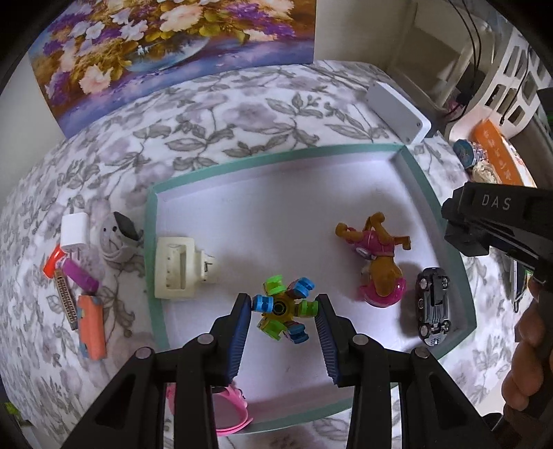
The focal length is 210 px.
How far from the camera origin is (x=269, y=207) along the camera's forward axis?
0.20 m

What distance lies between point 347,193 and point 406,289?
11.5 centimetres

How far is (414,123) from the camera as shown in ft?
0.70

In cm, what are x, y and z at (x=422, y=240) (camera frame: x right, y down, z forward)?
(15.6, -0.3, 19.5)

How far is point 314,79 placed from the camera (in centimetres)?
28.8

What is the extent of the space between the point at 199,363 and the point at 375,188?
22.6cm

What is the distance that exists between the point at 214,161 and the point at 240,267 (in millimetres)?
124

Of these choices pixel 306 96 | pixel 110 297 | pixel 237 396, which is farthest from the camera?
pixel 306 96

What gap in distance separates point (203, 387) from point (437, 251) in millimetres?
244

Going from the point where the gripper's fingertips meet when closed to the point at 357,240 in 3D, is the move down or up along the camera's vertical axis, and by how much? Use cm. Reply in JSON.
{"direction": "up", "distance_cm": 3.6}

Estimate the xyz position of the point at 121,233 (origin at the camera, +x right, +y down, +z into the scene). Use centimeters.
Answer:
(-15.0, -0.9, 16.0)

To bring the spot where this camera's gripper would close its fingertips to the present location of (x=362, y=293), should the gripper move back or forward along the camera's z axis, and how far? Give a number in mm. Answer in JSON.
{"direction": "forward", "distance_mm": 33}

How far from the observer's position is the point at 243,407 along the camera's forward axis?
5.02 inches

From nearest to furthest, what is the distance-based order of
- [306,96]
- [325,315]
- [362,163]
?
[325,315], [362,163], [306,96]

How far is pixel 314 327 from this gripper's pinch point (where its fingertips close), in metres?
0.06

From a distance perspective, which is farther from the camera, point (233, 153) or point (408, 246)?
point (233, 153)

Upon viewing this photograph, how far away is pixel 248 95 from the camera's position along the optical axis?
26.2 cm

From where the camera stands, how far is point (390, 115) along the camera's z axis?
0.798 feet

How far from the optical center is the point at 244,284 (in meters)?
0.18

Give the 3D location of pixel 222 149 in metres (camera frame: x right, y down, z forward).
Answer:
(-0.068, -0.110, 0.225)

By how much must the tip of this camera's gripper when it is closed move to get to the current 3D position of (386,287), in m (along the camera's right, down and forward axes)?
(0.080, -0.002, 0.012)

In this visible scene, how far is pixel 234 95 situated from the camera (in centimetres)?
26.2

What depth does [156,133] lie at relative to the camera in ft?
0.77

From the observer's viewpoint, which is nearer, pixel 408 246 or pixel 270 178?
pixel 408 246

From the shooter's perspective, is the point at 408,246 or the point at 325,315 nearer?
the point at 325,315

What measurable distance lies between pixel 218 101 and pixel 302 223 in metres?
0.23
